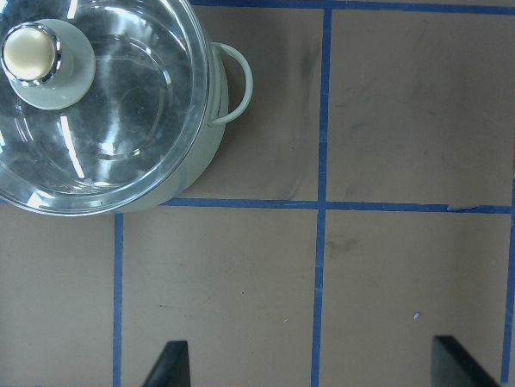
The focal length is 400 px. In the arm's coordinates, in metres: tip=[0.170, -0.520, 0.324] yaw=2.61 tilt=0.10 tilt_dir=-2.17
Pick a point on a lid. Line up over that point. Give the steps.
Lid: pixel (130, 121)
Spot straight below the gripper: (287, 248)
Offset right in the picture ~ -0.147 m
Offset up in the picture ~ 0.136 m
Picture right, in the arm's axes = (cos(yaw), sin(yaw)) = (cos(2.61), sin(2.61)) = (-0.862, 0.507)
Picture up, in the arm's axes = (-sin(yaw), cos(yaw)) = (-0.507, -0.862)
Move = offset right * picture right + offset up * picture up = -0.147 * (-0.862, 0.507) + 0.136 * (-0.507, -0.862) = (0.058, -0.192) m
New position = tip + move = (0.170, -0.520) + (0.058, -0.192) = (0.228, -0.712) m
Length of the move = sqrt(0.058**2 + (-0.192)**2) = 0.201 m
Lined up already (within 0.02 m)? 0.201 >= 0.02, so no
